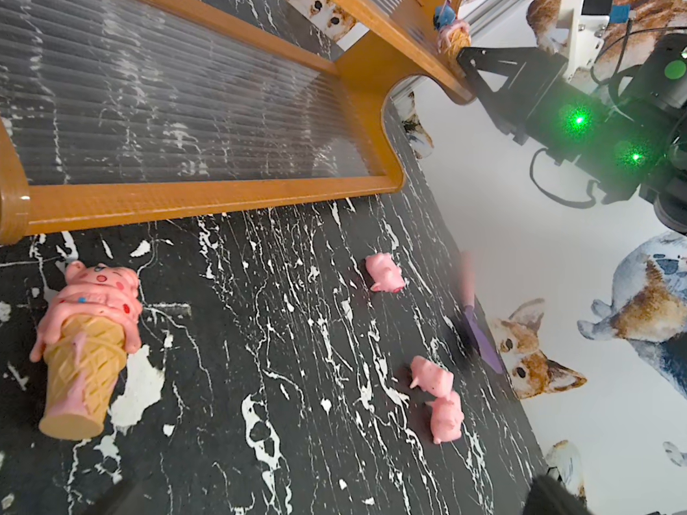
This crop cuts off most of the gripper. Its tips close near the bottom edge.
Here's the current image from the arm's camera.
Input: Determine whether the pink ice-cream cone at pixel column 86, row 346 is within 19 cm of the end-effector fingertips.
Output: yes
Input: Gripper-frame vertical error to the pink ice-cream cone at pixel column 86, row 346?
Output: down: 2.0 cm
